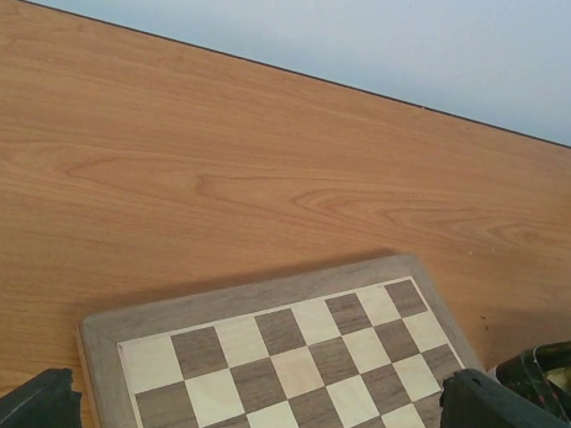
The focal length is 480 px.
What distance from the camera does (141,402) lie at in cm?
26.9

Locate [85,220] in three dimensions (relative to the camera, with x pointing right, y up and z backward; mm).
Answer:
(-149, -5, -351)

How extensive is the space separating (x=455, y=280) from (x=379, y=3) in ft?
1.028

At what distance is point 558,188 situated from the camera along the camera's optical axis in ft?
2.174

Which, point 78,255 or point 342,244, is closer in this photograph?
point 78,255

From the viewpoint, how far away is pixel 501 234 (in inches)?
21.59

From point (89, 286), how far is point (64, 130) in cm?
14.7

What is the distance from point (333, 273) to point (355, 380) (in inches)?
3.40

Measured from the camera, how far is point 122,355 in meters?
0.280

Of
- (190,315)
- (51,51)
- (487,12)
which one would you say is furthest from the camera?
(487,12)

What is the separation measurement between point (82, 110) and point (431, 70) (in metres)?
0.436

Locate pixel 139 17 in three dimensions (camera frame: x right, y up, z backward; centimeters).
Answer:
(-15.9, 21.4, -52.1)

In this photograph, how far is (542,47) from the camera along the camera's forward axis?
0.626 metres

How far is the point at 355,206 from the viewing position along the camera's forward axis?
0.479 metres

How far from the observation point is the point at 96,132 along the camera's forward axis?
1.327 feet

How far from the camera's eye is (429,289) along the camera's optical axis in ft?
1.371

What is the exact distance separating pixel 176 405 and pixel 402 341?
0.595 feet

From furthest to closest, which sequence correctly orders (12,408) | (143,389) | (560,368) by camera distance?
(560,368)
(143,389)
(12,408)

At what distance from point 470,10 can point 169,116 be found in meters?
0.370

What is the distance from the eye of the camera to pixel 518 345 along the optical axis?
45.5 cm

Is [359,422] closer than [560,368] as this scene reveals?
Yes

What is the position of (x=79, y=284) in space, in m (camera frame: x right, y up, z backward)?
(-0.141, -0.048, -0.320)

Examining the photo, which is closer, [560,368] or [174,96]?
[560,368]
